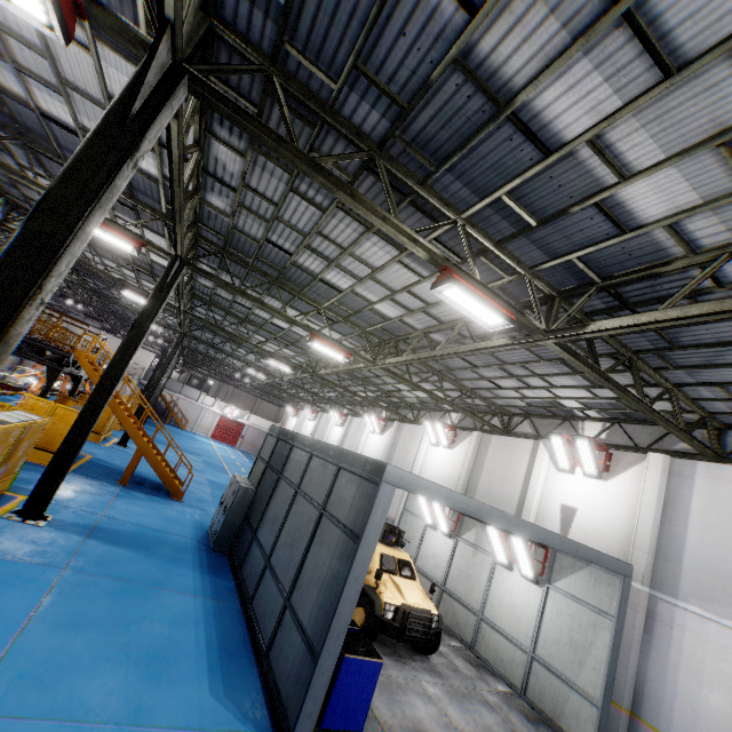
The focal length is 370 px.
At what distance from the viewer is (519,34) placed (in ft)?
13.1

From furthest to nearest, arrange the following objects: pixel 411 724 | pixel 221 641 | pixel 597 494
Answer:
pixel 597 494, pixel 221 641, pixel 411 724

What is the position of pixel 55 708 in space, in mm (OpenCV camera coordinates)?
(-4096, 4519, 4828)

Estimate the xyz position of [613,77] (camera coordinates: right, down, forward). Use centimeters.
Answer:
(273, -318, 404)

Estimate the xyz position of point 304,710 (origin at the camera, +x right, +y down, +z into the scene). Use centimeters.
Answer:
(-94, 529, 562)

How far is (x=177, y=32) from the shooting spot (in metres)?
4.33

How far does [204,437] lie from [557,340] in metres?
51.8

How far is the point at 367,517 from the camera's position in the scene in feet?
20.8

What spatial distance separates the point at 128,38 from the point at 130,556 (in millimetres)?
10906

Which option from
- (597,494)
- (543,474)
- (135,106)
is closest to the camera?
(135,106)

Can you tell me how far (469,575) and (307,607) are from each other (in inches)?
338

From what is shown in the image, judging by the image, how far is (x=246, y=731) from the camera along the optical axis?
5.66 metres

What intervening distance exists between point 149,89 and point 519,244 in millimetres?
6152

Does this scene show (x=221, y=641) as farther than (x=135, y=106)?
Yes

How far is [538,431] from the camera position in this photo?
15.8 m

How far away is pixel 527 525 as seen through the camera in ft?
26.1

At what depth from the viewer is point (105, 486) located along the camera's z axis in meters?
14.3

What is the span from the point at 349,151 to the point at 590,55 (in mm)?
3670

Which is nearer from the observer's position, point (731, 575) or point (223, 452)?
point (731, 575)

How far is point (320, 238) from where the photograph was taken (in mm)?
9359

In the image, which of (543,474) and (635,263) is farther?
(543,474)

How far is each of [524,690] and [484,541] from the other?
13.5 feet

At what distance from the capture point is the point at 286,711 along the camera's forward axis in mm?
5949
